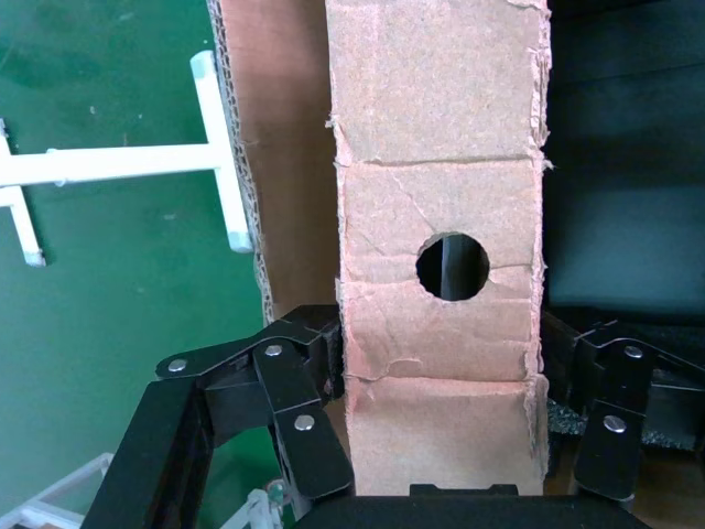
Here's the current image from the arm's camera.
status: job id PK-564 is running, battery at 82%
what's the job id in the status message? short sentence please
the job id is PK-564.
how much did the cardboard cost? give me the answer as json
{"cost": null, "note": "can't tell from the photo"}
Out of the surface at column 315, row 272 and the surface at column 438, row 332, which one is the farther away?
The surface at column 315, row 272
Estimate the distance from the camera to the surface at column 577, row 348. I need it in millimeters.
120 millimeters
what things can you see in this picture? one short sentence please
there's a piece of cardboard with a round hole, a black gripper, some white frame pieces and a green floor.
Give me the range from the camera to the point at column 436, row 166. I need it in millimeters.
122 millimeters
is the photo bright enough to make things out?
mostly, though the right side is dark
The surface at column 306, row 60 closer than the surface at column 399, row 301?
No
